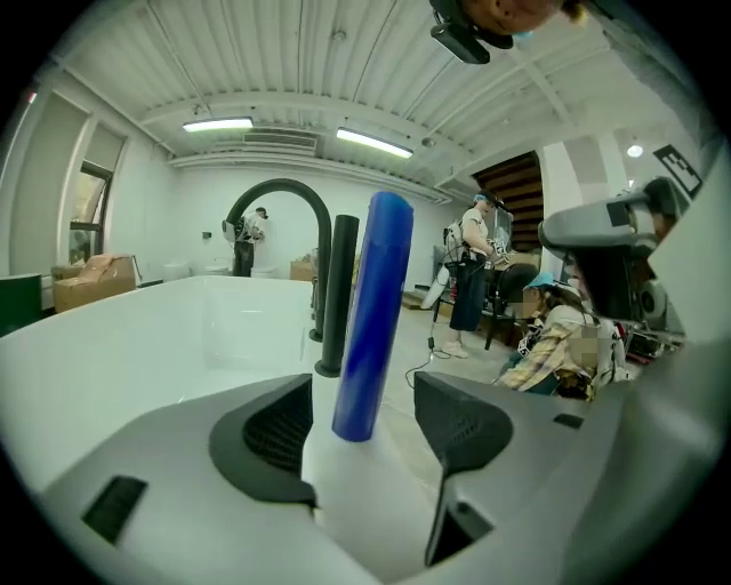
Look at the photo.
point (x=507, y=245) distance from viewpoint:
224.6 cm
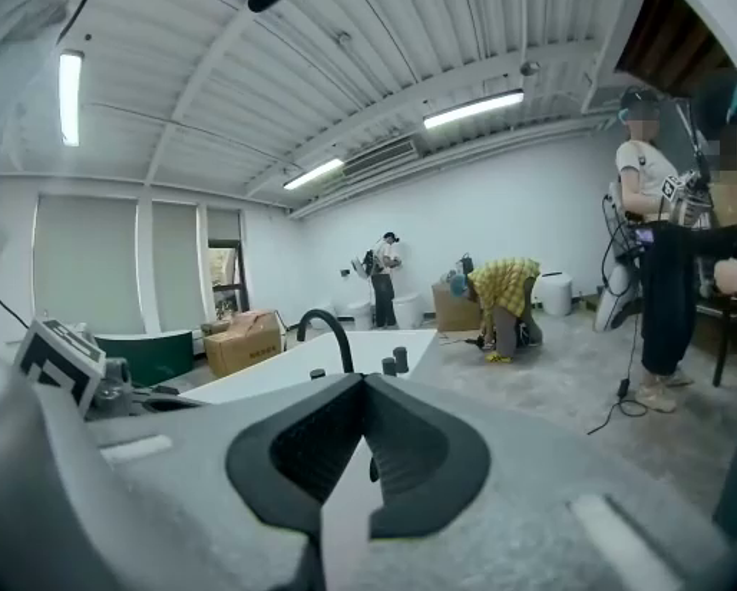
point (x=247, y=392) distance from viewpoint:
71.7 cm
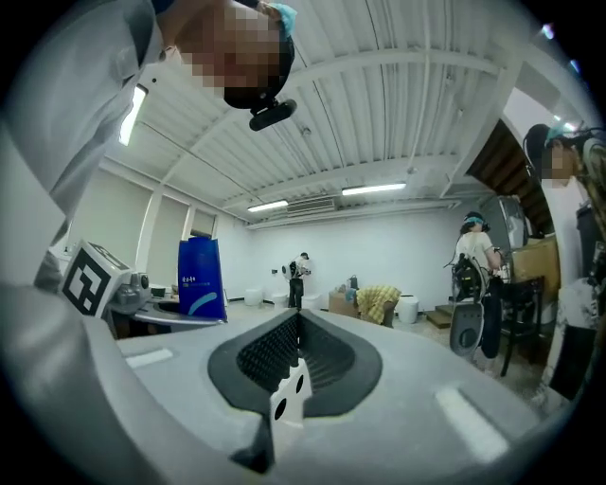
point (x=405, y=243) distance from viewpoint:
292.2 cm
